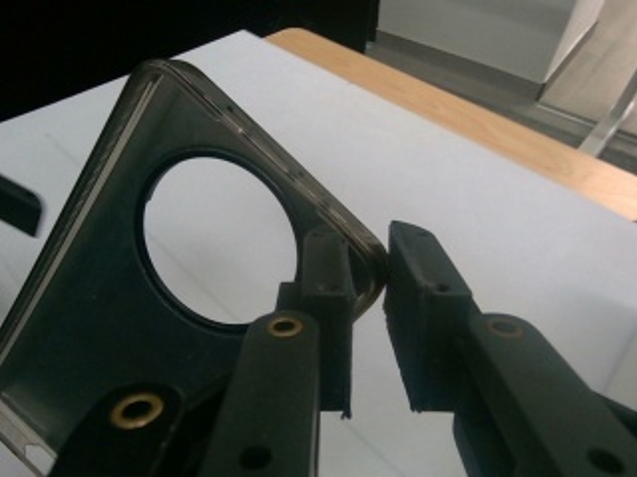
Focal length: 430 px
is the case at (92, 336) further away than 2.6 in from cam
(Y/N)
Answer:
Y
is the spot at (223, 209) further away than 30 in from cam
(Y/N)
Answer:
N
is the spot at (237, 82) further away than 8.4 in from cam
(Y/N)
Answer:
Y
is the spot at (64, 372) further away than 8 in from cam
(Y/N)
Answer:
N
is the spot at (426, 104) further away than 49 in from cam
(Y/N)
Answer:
N
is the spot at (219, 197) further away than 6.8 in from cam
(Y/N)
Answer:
Y
